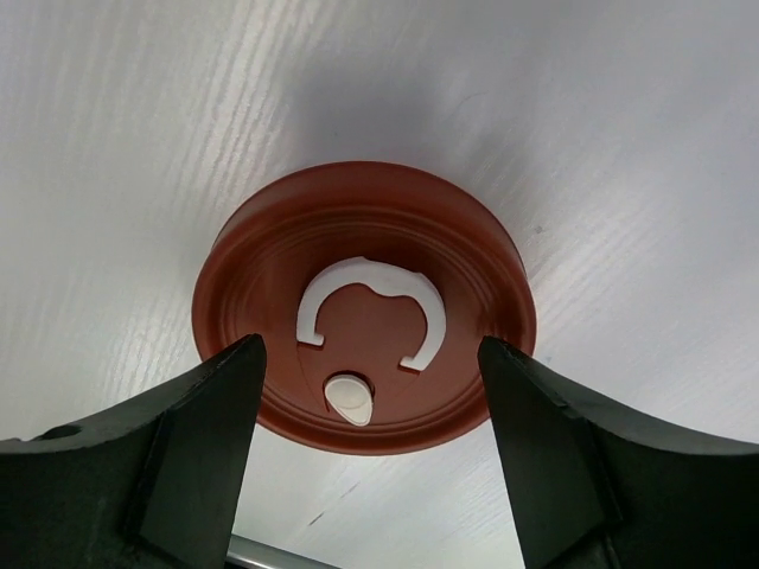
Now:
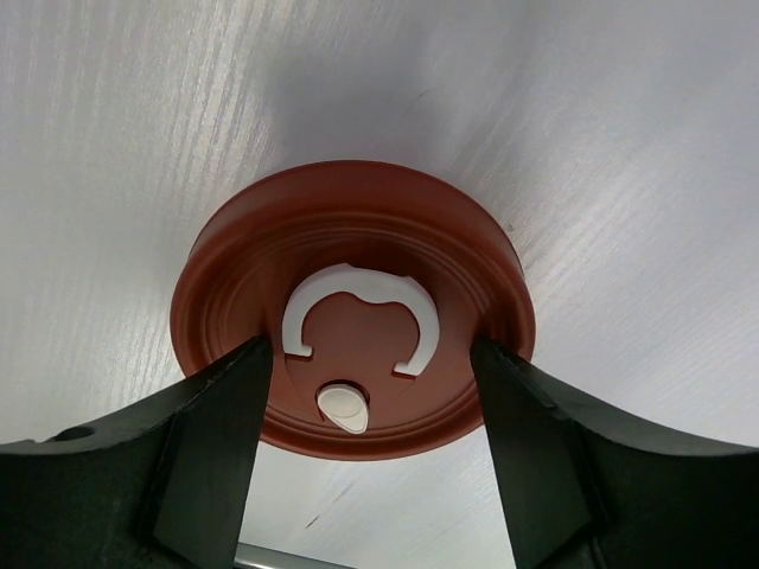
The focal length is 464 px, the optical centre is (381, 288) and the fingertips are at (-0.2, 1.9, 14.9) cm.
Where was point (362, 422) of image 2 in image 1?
[366, 414]
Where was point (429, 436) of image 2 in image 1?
[433, 432]
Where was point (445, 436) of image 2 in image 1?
[448, 433]
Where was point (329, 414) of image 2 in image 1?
[334, 404]
